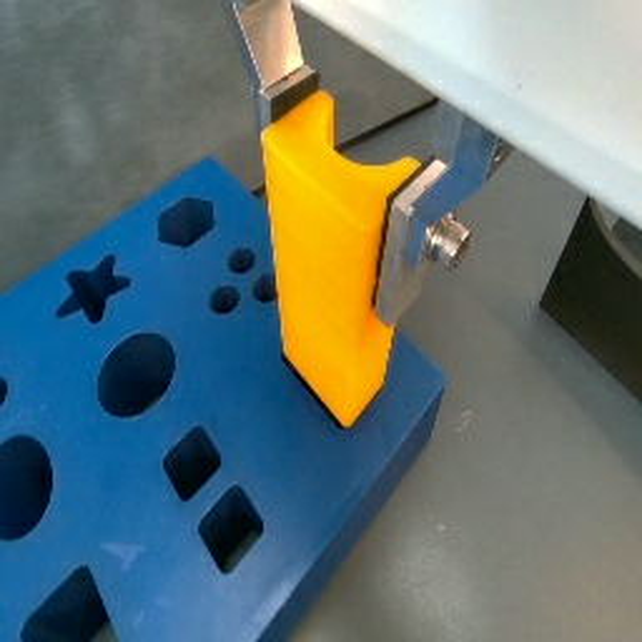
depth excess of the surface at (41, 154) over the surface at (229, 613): 0.140 m
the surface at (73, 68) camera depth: 0.304 m
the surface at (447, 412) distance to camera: 0.254 m
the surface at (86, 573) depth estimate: 0.174 m
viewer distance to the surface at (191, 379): 0.214 m
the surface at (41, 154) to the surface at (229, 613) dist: 0.292 m
